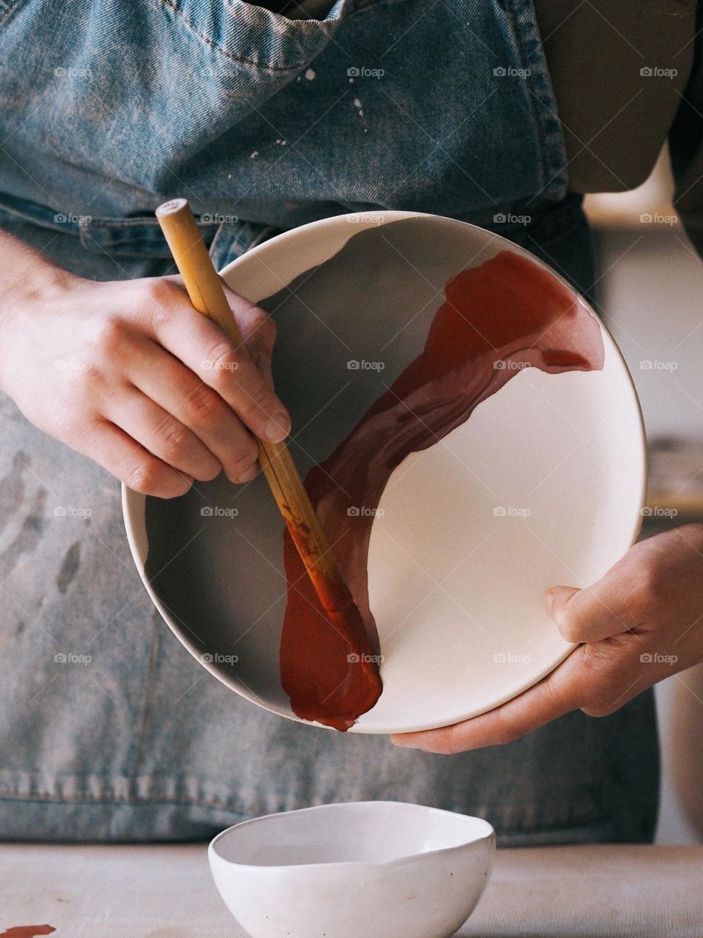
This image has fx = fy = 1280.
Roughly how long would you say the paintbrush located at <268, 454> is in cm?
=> 22.8 centimetres
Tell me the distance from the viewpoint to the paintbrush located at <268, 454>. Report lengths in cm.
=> 55.9 centimetres
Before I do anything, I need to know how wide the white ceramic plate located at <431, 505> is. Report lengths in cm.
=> 23.6 centimetres
